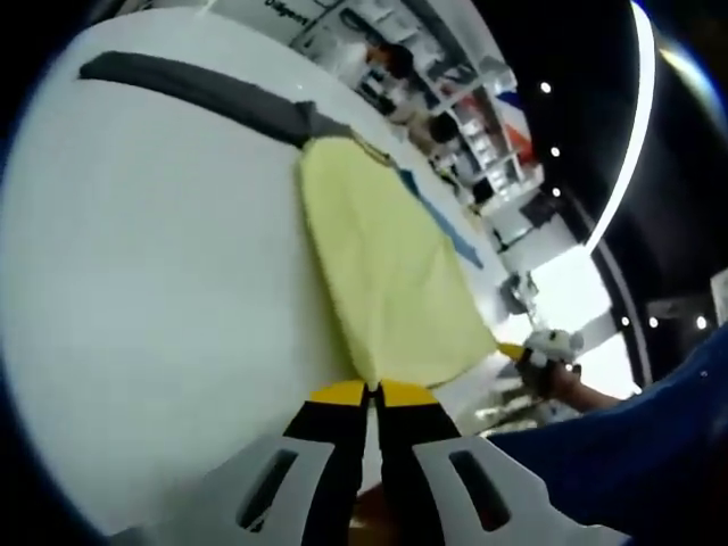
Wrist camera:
The distance between the lens and the spot at pixel (x=221, y=397) is 0.081 meters.
The z-distance from the camera to the spot at pixel (x=540, y=369) is 0.353 meters.
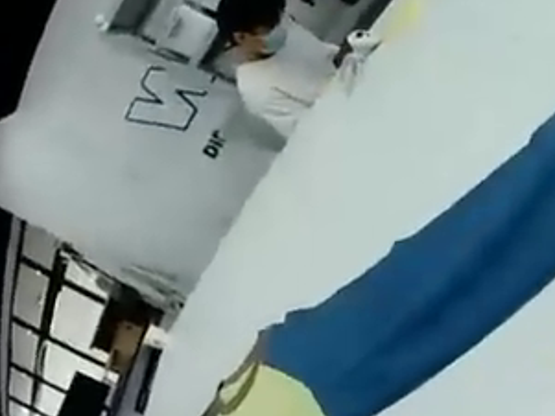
The distance between the lens and the spot at pixel (x=225, y=151) is 2.834 meters.
The z-distance from the camera to the spot at pixel (x=78, y=354) is 4.154 meters.
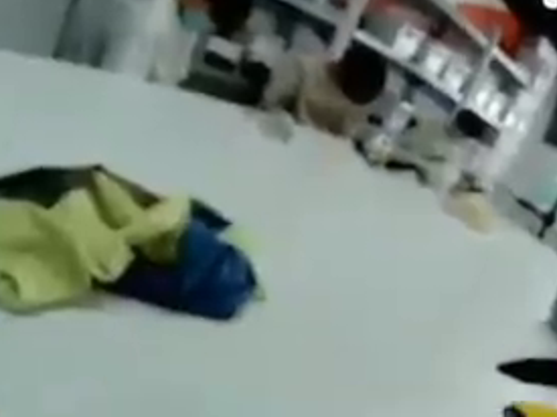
The distance between the lens and the spot at pixel (x=408, y=359) is 0.413 meters.
The z-distance from the camera to the spot at pixel (x=391, y=290) is 0.551 meters.
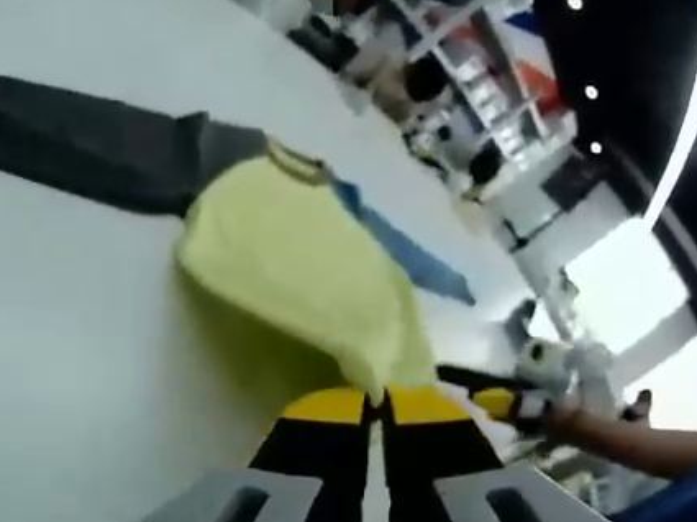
The distance between the lens and the spot at pixel (x=146, y=51) is 0.348 meters.
The z-distance from the camera to the spot at pixel (x=186, y=171) is 0.289 meters.
